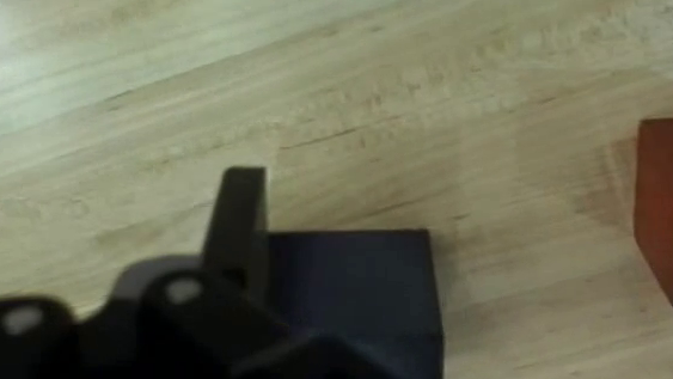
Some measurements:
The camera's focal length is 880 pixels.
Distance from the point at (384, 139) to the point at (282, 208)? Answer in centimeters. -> 5
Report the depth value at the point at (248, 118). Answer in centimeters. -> 33
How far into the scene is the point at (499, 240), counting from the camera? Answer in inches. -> 14
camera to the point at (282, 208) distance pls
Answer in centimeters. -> 35
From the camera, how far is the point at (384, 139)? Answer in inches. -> 13
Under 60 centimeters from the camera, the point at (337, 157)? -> Yep.
